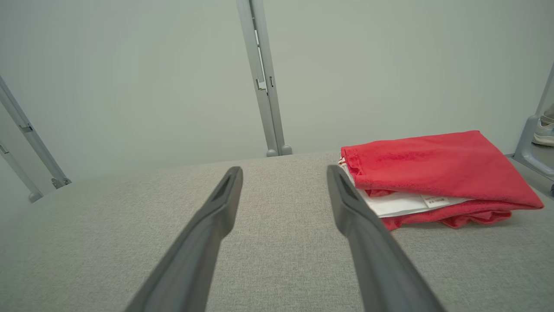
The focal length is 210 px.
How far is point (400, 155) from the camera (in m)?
0.295
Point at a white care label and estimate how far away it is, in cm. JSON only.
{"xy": [435, 202], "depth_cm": 24.1}
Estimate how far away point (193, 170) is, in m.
0.488
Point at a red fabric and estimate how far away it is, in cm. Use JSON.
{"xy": [451, 165], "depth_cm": 25.5}
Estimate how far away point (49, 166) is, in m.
0.860
